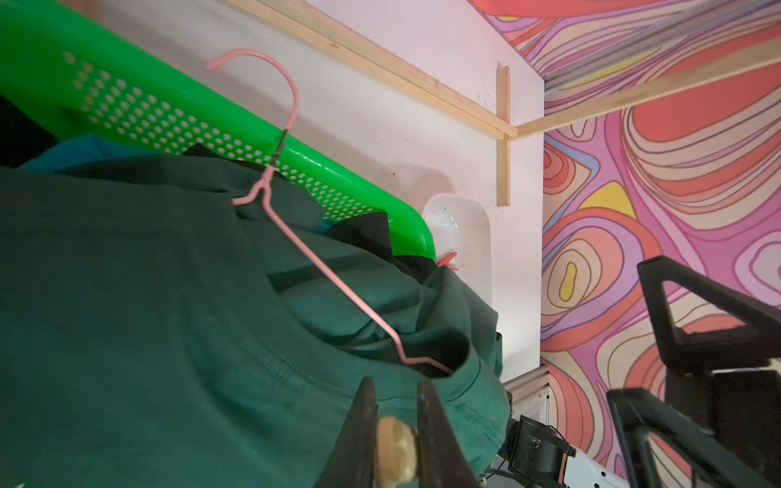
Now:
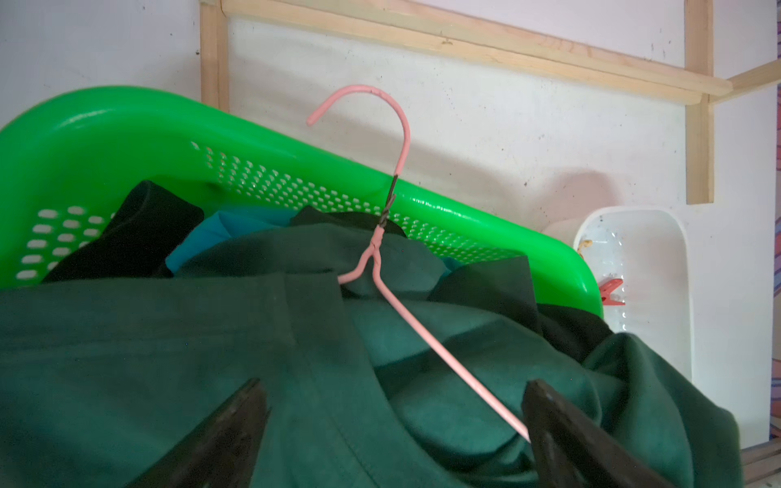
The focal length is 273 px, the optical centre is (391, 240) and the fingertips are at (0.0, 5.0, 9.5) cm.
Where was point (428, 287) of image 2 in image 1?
[310, 223]
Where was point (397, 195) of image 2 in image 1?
[286, 147]
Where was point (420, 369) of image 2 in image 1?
[301, 279]
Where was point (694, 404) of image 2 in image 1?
[478, 307]
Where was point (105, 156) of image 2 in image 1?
out of view
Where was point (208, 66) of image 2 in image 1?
out of view
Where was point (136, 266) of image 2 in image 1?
out of view
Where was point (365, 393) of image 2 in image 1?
[255, 280]
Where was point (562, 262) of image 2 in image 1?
[410, 222]
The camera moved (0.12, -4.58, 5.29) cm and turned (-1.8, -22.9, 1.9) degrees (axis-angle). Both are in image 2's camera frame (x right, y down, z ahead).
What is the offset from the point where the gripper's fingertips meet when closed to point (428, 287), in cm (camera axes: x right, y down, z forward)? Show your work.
In image 1: (310, 223)
Lens distortion: small
Corrected for the turn = (310, 223) rotated by (1.8, 22.9, -1.9) degrees = (421, 216)
Shift in y = 216 - 287 = -71 px
Pixels from centre = 216 - 240 = -24 px
Depth = (focal length * move down - pixels from centre * move ahead) / shift = (273 * (-4.58) - (-24) * 5.29) / (-71) = (-1250.34 - (-126.96)) / (-71) = -1123.38 / (-71) = 15.8 cm
Right of the camera = (x - centre x) * depth / focal length = (428 - 391) * 15.8 / 273 = 2.1 cm
Down from the camera = (y - centre y) * depth / focal length = (287 - 240) * 15.8 / 273 = 2.7 cm
From the fingertips = (right, down, depth) - fingertips = (2.1, 2.7, 15.8) - (0.0, 5.0, 9.5) = (2.1, -2.3, 6.3) cm
Between the fingers? no
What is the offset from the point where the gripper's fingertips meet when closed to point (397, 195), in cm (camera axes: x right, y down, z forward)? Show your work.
In image 1: (286, 147)
Lens distortion: small, but non-square pixels can throw off triangulation
Depth: about 16.8 cm
Right of the camera: about 0.3 cm
Down from the camera: about -2.6 cm
From the fingertips = (right, down, depth) - fingertips = (0.3, -2.6, 16.8) - (0.0, 5.0, 9.5) = (0.3, -7.6, 7.3) cm
Between the fingers? no
